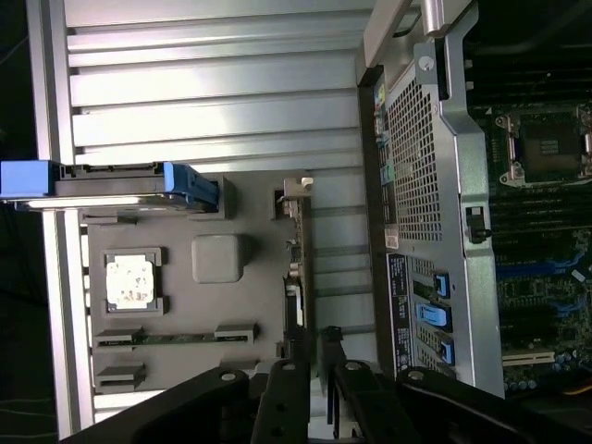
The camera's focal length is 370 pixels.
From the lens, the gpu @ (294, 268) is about 29.0 cm away.
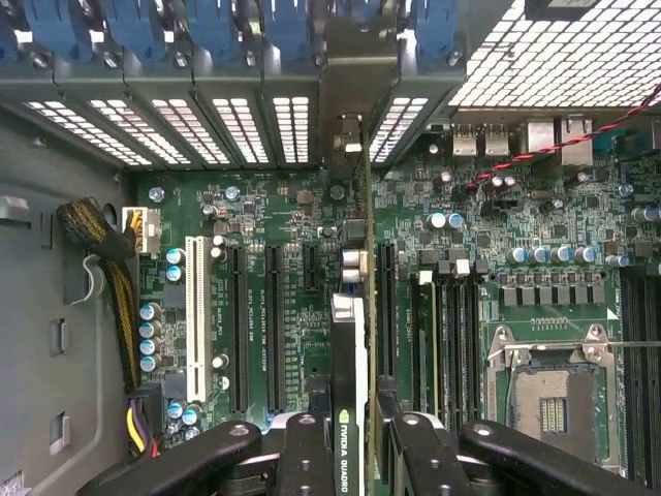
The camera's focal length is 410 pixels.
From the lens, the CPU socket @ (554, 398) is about 23.0 cm away.
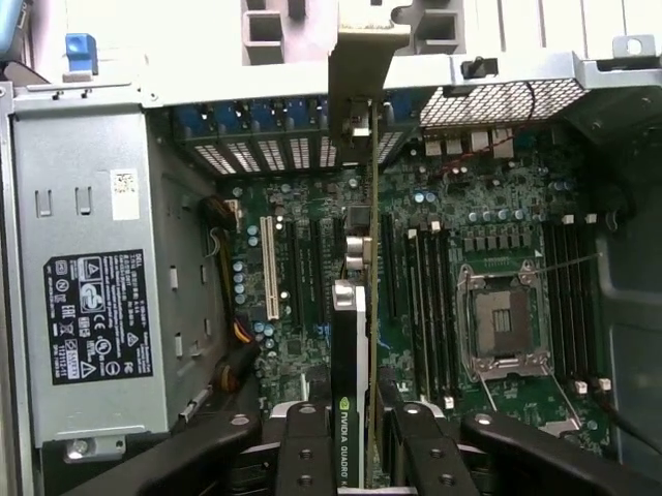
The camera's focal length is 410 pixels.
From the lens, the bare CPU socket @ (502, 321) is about 35.6 cm away.
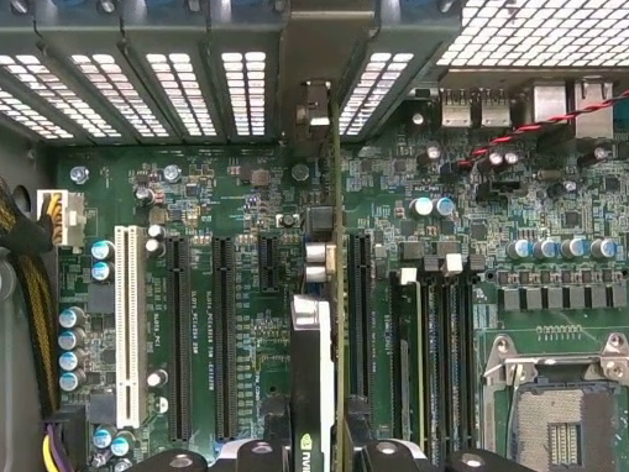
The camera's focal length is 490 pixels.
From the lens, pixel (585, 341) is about 23.4 cm away.
